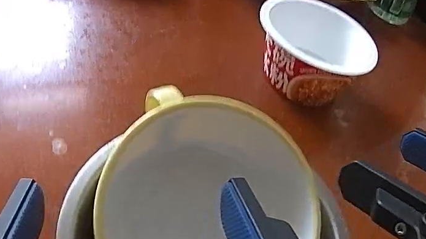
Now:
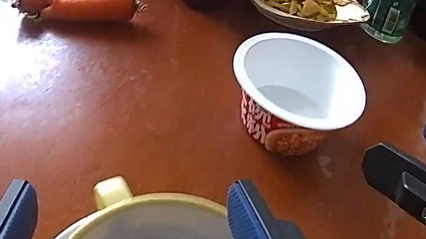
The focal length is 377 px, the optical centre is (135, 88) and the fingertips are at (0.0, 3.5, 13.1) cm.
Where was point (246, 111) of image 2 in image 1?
[269, 61]
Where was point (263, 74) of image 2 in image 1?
[285, 29]
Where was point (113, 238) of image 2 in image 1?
[160, 149]
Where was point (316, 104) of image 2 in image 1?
[333, 59]
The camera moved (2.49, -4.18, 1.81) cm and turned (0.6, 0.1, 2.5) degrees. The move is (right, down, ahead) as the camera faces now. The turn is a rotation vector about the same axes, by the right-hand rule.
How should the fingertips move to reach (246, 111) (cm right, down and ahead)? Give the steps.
Match in image 1: (269, 61)
Lens distortion: small
With the camera's turn undone = (269, 61) rotated by (-0.6, -0.1, -2.5) degrees = (267, 59)
Shift in y = 59 - 111 = -52 px
Pixels from centre = 59 - 88 = -29 px
Depth = (focal length * move down - pixels from centre * move ahead) / shift = (377 * (-4.18) - (-29) * 1.81) / (-52) = (-1575.86 - (-52.49)) / (-52) = -1523.37 / (-52) = 29.3 cm
Right of the camera ~ 8.9 cm
Down from the camera ~ 1.8 cm
From the fingertips = (right, down, depth) - fingertips = (8.9, 1.8, 29.3) - (0.0, 3.5, 13.1) = (8.9, -1.7, 16.2) cm
Would closing now pinch that exact spot? no
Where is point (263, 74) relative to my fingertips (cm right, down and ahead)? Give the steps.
Match in image 1: (285, 29)
Lens distortion: too large to triangulate
Depth by eye ~ 30.3 cm
Right of the camera ~ 10.7 cm
Down from the camera ~ -1.2 cm
From the fingertips = (right, down, depth) - fingertips = (10.7, -1.2, 30.3) - (0.0, 3.5, 13.1) = (10.7, -4.7, 17.2) cm
Would closing now pinch that exact spot? no
